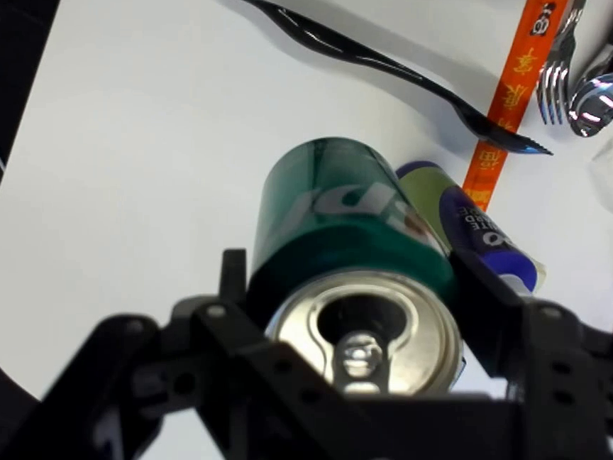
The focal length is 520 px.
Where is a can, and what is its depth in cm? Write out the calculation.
Pixel: (351, 293)
Edge pixels: (252, 265), (450, 265)
Apparent size = 450 - 252 = 198 px
Physical size ≈ 5.5 cm
Distance = focal length × physical size / apparent size = 520 × 5.5 / 198 = 14.4 cm
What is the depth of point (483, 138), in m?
0.399
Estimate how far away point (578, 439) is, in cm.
7.5
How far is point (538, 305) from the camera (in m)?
0.124
